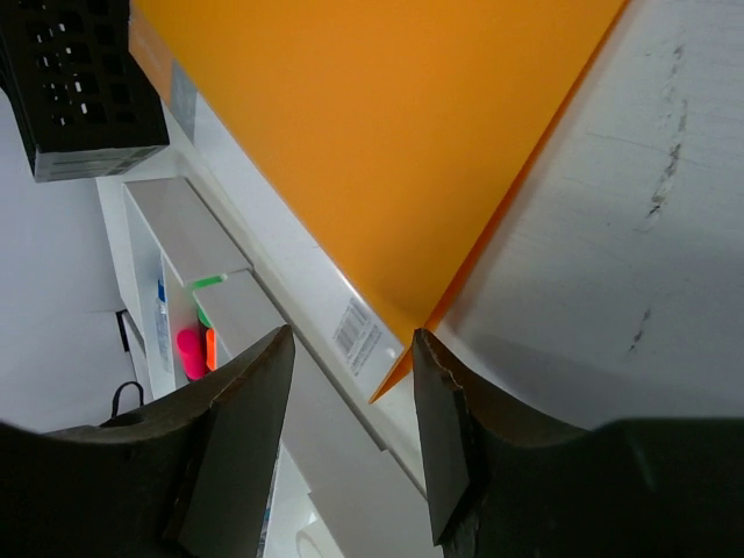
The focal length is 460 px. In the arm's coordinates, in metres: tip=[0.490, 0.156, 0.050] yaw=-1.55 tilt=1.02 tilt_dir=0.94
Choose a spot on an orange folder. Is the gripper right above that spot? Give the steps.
Orange folder: pixel (393, 116)
Going straight down, the gripper lands at: (397, 322)
Offset right in the image: about -0.006 m
Offset up in the image: about 0.068 m
Image right, in the arm's axes = (cos(yaw), sin(yaw)) = (cos(-1.55), sin(-1.55)) = (0.021, -1.000)
Image up, in the arm's axes = (-sin(yaw), cos(yaw)) = (1.000, 0.021)
Move = offset right * image right + offset up * image up = -0.006 * (0.021, -1.000) + 0.068 * (1.000, 0.021) = (0.068, 0.007) m
New position = tip + move = (0.490, 0.156) + (0.068, 0.007) = (0.558, 0.163) m
Length of the move = sqrt(0.068^2 + 0.007^2) = 0.068 m
Lined up (within 0.02 m)? 0.068 >= 0.02, so no
